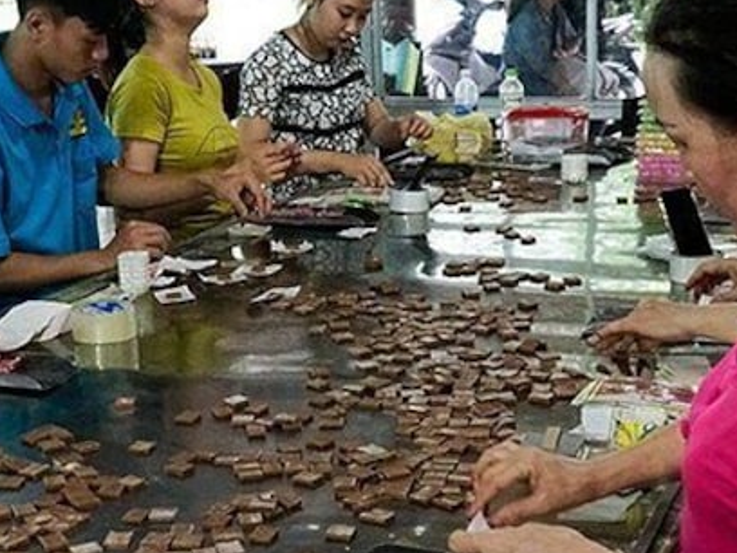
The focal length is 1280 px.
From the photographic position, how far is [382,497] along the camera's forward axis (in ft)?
5.89

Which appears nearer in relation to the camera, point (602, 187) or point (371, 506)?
point (371, 506)

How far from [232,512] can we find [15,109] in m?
1.66

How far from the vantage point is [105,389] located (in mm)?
2288

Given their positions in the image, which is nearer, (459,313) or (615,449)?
(615,449)

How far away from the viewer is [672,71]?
1.26 m

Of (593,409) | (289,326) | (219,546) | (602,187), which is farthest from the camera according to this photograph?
(602,187)

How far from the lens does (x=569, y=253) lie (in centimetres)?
327

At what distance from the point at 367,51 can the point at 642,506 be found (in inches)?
277

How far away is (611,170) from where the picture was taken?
4487mm

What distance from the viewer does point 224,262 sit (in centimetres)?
323

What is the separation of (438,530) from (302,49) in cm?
305

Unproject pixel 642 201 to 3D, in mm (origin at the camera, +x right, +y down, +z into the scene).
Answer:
(826, -225, 3898)

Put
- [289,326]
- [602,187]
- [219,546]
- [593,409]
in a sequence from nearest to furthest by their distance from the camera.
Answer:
[219,546], [593,409], [289,326], [602,187]

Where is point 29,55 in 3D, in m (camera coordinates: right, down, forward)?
(-0.80, -0.52, 3.07)

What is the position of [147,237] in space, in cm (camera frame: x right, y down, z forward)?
(-53, -9, 308)

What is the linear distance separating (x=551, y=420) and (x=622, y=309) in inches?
27.9

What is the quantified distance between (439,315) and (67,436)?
3.12 feet

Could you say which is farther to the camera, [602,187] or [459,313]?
[602,187]

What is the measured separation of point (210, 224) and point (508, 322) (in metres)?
1.34

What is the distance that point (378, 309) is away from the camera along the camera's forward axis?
2.77 meters

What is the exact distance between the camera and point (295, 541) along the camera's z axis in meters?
1.68

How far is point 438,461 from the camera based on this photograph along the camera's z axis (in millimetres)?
1916
